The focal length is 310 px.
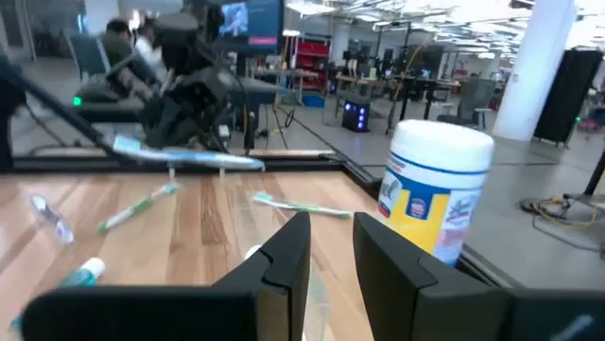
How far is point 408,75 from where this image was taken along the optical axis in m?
5.21

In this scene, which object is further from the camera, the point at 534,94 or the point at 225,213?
the point at 534,94

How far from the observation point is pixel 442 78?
5369 millimetres

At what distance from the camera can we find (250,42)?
1.08m

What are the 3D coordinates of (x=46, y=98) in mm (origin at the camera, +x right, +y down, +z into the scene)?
(-473, -135, 562)

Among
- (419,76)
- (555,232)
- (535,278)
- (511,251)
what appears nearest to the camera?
(535,278)

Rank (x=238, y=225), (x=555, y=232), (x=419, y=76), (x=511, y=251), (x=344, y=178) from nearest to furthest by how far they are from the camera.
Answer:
(x=238, y=225) → (x=344, y=178) → (x=511, y=251) → (x=555, y=232) → (x=419, y=76)

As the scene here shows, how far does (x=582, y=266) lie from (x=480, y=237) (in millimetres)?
672

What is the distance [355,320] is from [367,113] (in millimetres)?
5342

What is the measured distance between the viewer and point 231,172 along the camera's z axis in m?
0.72

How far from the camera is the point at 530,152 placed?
5.26 meters

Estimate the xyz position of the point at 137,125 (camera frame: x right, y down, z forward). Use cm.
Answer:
(-54.5, -15.3, 100.8)

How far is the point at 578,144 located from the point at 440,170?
744.0cm

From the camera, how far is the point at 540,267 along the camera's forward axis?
7.033ft

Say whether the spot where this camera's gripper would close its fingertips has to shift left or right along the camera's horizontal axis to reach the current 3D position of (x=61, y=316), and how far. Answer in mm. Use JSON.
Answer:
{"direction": "left", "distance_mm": 39}

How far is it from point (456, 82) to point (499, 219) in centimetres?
326.7

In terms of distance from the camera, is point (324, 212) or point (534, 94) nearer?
point (324, 212)

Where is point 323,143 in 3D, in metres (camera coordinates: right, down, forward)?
(0.302, -0.408, 4.422)

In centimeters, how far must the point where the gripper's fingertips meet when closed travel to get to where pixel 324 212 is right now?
47.9

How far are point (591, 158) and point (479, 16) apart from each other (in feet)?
10.16

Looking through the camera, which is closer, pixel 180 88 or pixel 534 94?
pixel 180 88

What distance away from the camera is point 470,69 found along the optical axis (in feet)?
17.96

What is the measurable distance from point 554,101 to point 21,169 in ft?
23.73

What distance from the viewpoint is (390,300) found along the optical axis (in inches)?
2.81

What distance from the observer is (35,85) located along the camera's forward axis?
55.6 cm

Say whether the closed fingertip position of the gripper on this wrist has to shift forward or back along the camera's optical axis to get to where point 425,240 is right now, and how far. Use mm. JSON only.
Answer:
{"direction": "forward", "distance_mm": 232}

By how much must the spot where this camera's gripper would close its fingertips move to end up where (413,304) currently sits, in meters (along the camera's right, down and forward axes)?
(0.011, 0.008, -0.049)
